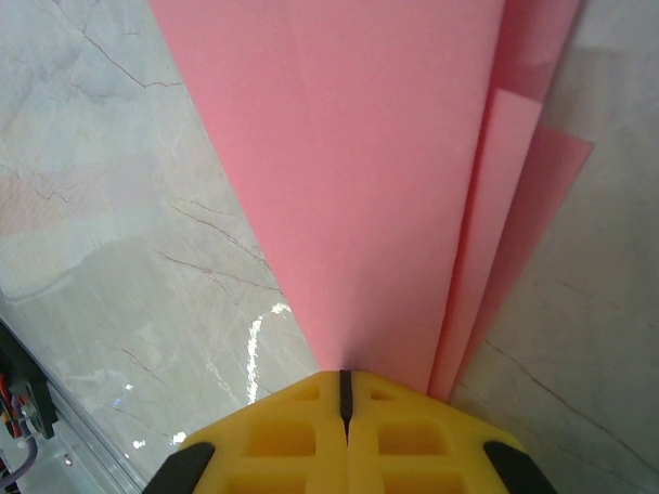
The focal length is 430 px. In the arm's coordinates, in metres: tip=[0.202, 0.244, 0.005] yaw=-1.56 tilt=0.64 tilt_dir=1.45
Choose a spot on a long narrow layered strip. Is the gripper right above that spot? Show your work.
Long narrow layered strip: at (543, 1)
Going straight down, the gripper lands at: (353, 391)
Error right in the picture ≈ 0.029 m
Error up in the picture ≈ 0.074 m
Picture right, in the arm's axes = (cos(yaw), sin(yaw)) = (cos(-1.56), sin(-1.56)) = (0.011, -1.000)
Picture up, in the arm's axes = (-sin(yaw), cos(yaw)) = (1.000, 0.011)
Move = error right × picture right + error up × picture up = 0.029 × (0.011, -1.000) + 0.074 × (1.000, 0.011) = (0.074, -0.028) m
Goal = tip + move = (0.202, 0.244) + (0.074, -0.028) = (0.276, 0.216) m
Distance to move = √(0.074² + (-0.028)²) = 0.079 m
Lined up (within 0.02 m)? 0.079 ≥ 0.02, so no
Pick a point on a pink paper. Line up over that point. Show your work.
Pink paper: at (338, 87)
Going straight down, the gripper lands at: (353, 391)
Error right in the picture ≈ 0.001 m
Error up in the picture ≈ 0.064 m
Picture right, in the arm's axes = (cos(yaw), sin(yaw)) = (cos(-1.56), sin(-1.56)) = (0.011, -1.000)
Picture up, in the arm's axes = (-sin(yaw), cos(yaw)) = (1.000, 0.011)
Move = error right × picture right + error up × picture up = 0.001 × (0.011, -1.000) + 0.064 × (1.000, 0.011) = (0.064, 0.000) m
Goal = tip + move = (0.202, 0.244) + (0.064, 0.000) = (0.266, 0.244) m
Distance to move = √(0.064² + 0.000²) = 0.064 m
Lined up already (within 0.02 m)? 0.064 ≥ 0.02, so no
